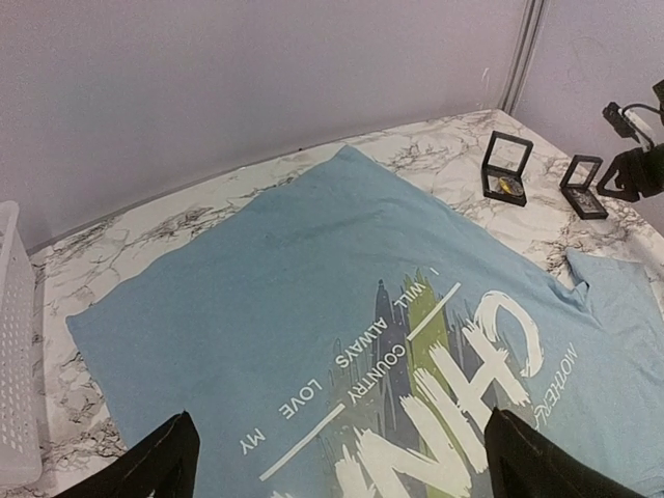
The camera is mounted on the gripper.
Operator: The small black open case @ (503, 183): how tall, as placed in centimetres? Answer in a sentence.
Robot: The small black open case @ (503, 183) rises 1.7 centimetres from the tabletop.
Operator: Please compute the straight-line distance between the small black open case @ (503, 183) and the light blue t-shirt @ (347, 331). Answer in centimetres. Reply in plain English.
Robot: Straight-line distance, the small black open case @ (503, 183) to the light blue t-shirt @ (347, 331): 34.1 centimetres.
